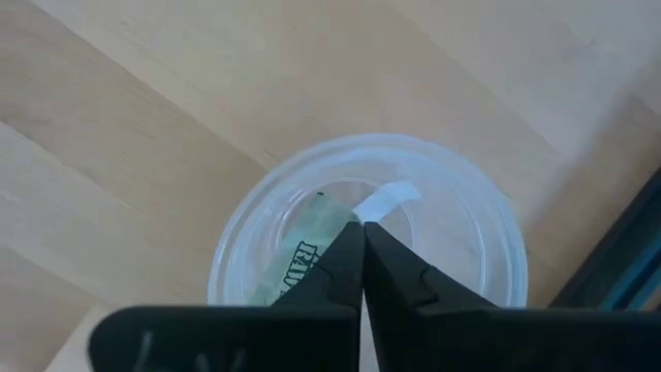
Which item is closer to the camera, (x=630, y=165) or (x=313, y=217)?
(x=313, y=217)

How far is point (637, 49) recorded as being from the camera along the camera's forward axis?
163mm

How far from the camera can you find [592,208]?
17.2 centimetres

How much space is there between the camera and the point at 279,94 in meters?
0.15

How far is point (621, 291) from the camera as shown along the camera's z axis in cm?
16.7

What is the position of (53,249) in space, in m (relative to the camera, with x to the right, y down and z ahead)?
(-0.121, 0.028, 0.146)

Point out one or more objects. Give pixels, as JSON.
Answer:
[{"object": "packet", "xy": [308, 253]}]

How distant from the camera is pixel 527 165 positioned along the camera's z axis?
0.539 feet

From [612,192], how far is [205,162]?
0.669ft

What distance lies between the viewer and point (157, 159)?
14.5 centimetres

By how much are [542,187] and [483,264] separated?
0.05 metres

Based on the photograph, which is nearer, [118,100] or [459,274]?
[118,100]

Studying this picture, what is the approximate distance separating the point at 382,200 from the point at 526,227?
77 mm

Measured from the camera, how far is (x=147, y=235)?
0.15 metres

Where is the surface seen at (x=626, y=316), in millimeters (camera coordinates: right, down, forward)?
(30, 13, 34)

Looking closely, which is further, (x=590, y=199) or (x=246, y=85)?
(x=590, y=199)

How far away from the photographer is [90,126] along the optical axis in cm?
14.1

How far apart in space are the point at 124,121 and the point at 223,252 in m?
0.07
